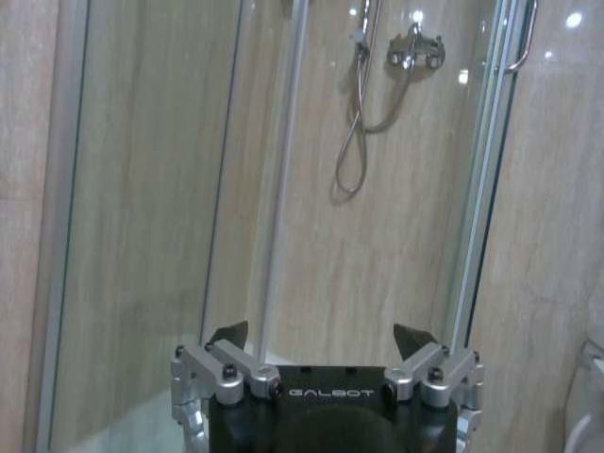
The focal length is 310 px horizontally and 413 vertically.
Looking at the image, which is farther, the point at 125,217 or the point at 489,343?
the point at 489,343

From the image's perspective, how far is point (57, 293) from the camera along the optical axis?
60.7 centimetres

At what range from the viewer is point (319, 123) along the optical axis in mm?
1237

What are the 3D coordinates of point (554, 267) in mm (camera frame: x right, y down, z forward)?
(795, 93, 998)

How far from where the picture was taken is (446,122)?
109.9 centimetres

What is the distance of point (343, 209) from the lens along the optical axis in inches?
47.44

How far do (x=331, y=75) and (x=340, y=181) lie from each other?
316mm

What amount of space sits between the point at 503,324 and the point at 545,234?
0.842 feet

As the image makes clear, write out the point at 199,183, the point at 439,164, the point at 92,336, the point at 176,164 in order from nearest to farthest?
the point at 92,336, the point at 176,164, the point at 199,183, the point at 439,164

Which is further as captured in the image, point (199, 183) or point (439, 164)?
point (439, 164)

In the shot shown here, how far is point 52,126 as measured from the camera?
22.62 inches

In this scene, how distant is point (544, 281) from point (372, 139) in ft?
2.201

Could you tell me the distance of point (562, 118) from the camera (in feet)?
3.263

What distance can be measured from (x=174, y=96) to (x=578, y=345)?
1.324 metres

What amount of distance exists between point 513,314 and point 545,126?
47.3cm

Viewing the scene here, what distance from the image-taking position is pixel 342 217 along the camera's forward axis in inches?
47.49

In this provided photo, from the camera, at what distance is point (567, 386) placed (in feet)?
3.230

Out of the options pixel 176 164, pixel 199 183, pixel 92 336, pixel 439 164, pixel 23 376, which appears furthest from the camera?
pixel 439 164

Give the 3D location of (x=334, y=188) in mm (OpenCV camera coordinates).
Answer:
(106, -121, 1216)

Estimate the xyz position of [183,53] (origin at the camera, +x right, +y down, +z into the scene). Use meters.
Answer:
(-0.329, -0.350, 0.820)

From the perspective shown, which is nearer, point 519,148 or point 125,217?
point 125,217

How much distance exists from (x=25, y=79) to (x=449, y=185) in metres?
1.137

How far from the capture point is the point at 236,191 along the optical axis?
1.157 m
